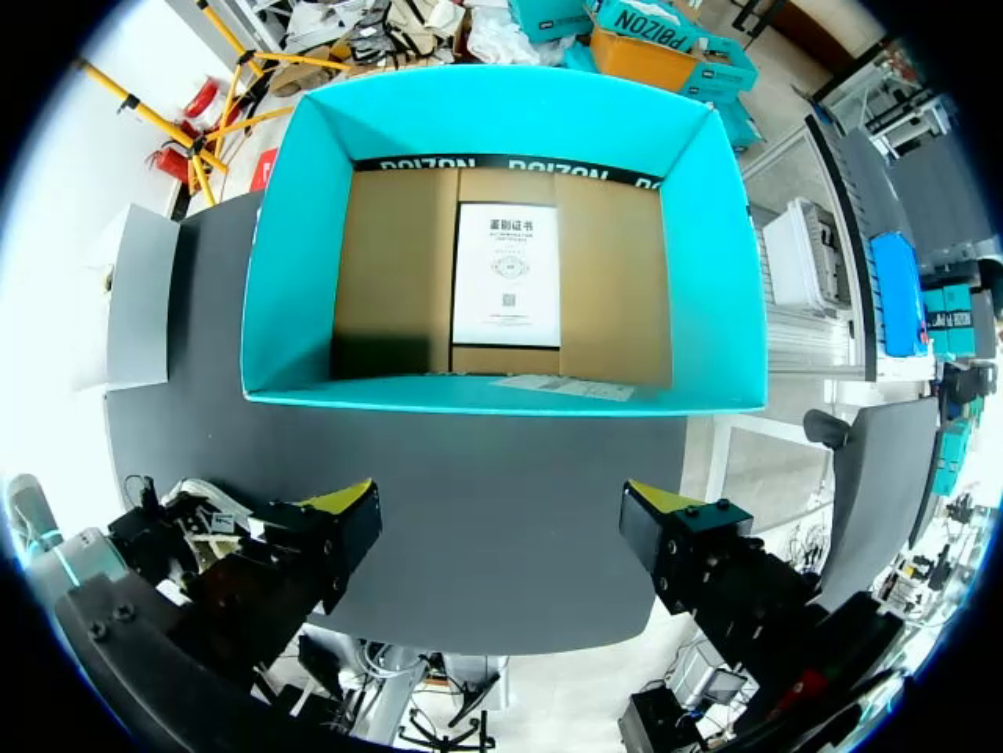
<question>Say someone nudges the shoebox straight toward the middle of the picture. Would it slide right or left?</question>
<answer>right</answer>
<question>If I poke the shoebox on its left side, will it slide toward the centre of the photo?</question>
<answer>yes</answer>
